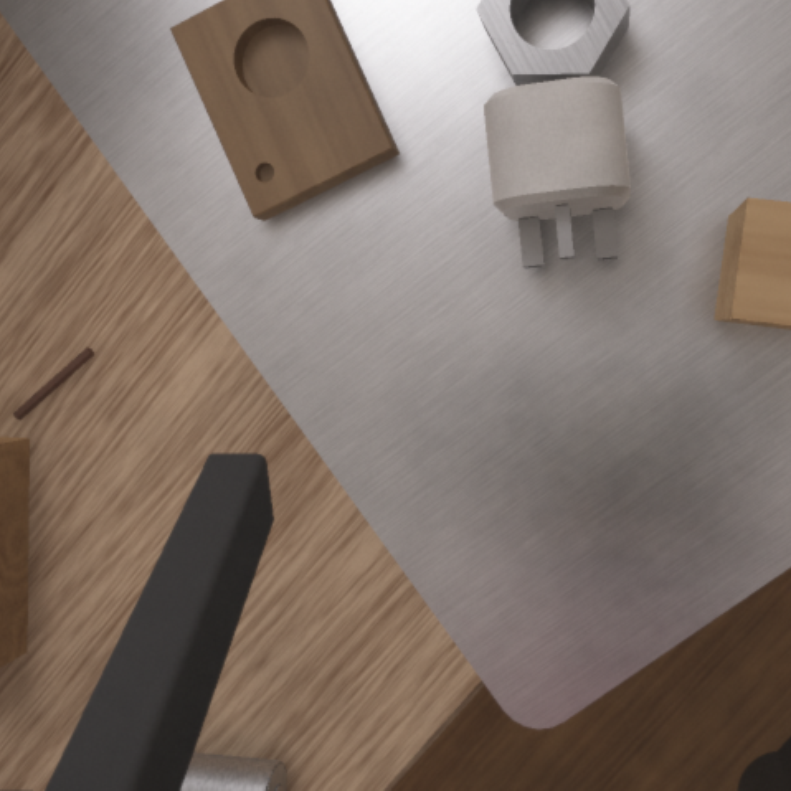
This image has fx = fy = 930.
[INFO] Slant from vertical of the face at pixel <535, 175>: 88°
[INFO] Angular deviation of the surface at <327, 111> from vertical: 90°
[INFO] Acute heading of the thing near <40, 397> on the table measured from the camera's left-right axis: 40°
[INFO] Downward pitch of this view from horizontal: 76°
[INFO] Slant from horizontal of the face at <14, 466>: 90°
